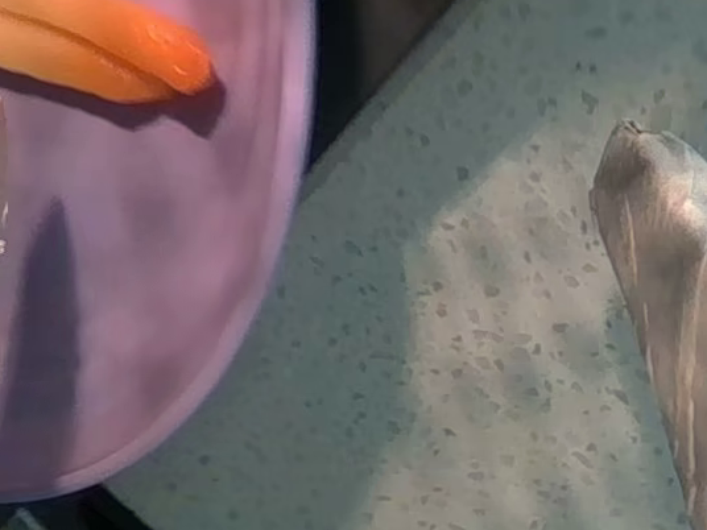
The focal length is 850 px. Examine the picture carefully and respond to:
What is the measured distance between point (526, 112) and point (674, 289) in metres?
0.084

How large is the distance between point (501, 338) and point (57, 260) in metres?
0.105

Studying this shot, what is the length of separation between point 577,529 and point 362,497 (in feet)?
0.187

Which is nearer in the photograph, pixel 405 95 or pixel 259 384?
pixel 405 95

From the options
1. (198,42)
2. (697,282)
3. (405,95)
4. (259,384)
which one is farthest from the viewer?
(259,384)

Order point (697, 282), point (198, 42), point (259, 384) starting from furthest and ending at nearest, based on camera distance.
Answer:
point (259, 384) > point (198, 42) > point (697, 282)

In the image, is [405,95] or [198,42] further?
[405,95]

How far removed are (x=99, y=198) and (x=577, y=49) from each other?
0.329 ft

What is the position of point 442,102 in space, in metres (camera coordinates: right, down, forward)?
(0.019, -0.036, 0.191)

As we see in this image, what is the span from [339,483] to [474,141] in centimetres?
11.0

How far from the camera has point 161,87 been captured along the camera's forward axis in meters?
0.145

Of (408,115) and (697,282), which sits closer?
(697,282)

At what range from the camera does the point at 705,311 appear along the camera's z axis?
103 mm

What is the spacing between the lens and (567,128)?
18.4cm

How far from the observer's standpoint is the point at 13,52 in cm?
14.9

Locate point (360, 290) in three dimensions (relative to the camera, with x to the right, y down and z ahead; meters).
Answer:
(0.001, 0.006, 0.222)

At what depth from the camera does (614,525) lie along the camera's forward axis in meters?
0.218

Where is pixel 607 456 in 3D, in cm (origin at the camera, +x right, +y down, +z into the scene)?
(5.7, 4.4, 21.2)

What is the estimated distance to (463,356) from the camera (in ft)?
0.714

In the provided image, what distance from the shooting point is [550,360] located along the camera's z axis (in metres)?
0.209

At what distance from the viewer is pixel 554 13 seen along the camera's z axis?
0.571 ft

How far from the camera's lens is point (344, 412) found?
23.9 centimetres

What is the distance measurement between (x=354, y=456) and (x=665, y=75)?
13.0 centimetres
